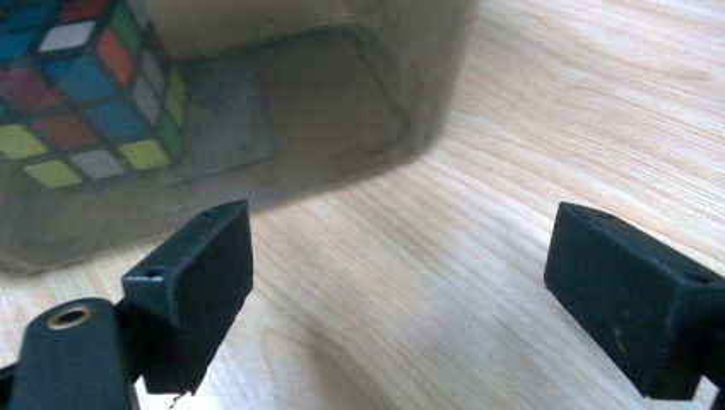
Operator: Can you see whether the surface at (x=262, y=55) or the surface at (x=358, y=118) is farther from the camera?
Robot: That would be the surface at (x=262, y=55).
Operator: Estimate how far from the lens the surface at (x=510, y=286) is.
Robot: 0.125m.
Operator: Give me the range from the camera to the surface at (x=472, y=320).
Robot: It's roughly 0.119m from the lens.
